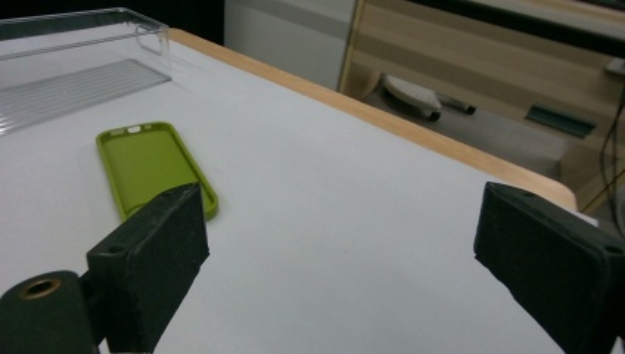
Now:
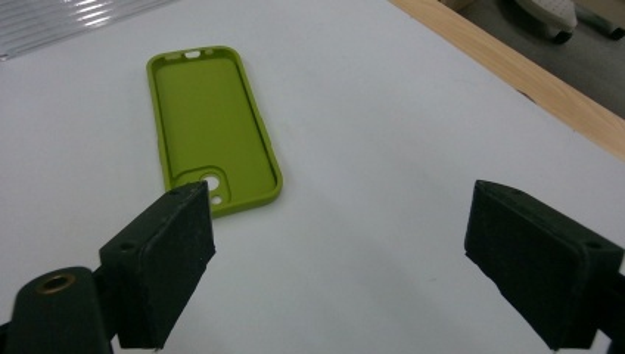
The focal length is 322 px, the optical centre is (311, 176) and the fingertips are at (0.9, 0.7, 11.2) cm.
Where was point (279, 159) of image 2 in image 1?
[215, 189]
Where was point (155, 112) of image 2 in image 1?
[106, 168]
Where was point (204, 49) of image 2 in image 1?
[143, 125]
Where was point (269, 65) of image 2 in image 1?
[198, 132]
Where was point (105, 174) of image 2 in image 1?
[61, 218]
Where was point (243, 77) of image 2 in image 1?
[179, 141]
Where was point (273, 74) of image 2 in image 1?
[202, 137]
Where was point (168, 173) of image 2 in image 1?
[122, 208]
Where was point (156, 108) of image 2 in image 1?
[107, 165]
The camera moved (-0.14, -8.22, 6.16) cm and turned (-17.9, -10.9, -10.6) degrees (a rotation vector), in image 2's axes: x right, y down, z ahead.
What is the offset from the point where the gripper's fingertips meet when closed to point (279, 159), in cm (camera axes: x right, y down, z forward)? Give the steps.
Same point in image 1: (215, 189)
Lens distortion: small
Without the rotation = (215, 189) rotated by (17.9, 10.9, 10.6) degrees = (285, 75)
Shift in y = 75 − 159 = -84 px
Pixels from centre = 75 − 176 = -101 px
Depth = (focal length × move down − pixels from centre × move ahead) ÷ shift = (322 × (-8.22) − (-101) × 6.16) ÷ (-84) = (-2646.84 − (-622.16)) ÷ (-84) = -2024.68 ÷ (-84) = 24.1 cm
Right of the camera = (x − centre x) × depth ÷ focal length = (279 − 311) × 24.1 ÷ 322 = -2.4 cm
Down from the camera = (y − centre y) × depth ÷ focal length = (159 − 176) × 24.1 ÷ 322 = -1.3 cm
Offset = (right, down, depth) − fingertips = (-2.4, -1.3, 24.1) − (0.9, 0.7, 11.2) = (-3.3, -2.0, 12.9) cm
Between the fingers? no
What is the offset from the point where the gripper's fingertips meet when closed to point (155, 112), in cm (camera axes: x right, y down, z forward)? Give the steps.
Same point in image 1: (106, 168)
Lens distortion: small
Without the rotation = (106, 168) rotated by (17.9, 10.9, 10.6) degrees = (186, 37)
Shift in y = 37 − 112 = -75 px
Pixels from centre = 37 − 176 = -139 px
Depth = (focal length × move down − pixels from centre × move ahead) ÷ shift = (322 × (-8.22) − (-139) × 6.16) ÷ (-75) = (-2646.84 − (-856.24)) ÷ (-75) = -1790.6 ÷ (-75) = 23.9 cm
Right of the camera = (x − centre x) × depth ÷ focal length = (155 − 311) × 23.9 ÷ 322 = -11.6 cm
Down from the camera = (y − centre y) × depth ÷ focal length = (112 − 176) × 23.9 ÷ 322 = -4.8 cm
Offset = (right, down, depth) − fingertips = (-11.6, -4.8, 23.9) − (0.9, 0.7, 11.2) = (-12.5, -5.5, 12.7) cm
Between the fingers? no
